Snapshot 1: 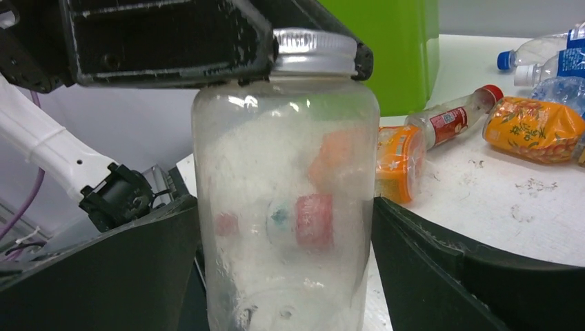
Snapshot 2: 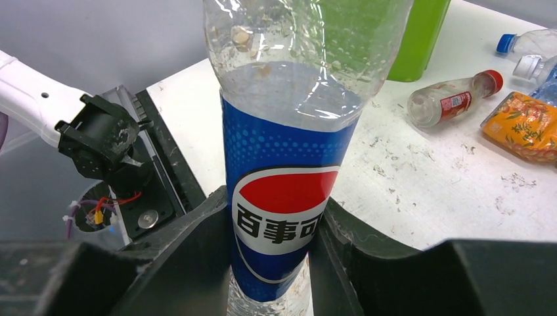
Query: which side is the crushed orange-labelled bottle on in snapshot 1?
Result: right
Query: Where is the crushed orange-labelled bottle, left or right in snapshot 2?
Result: right
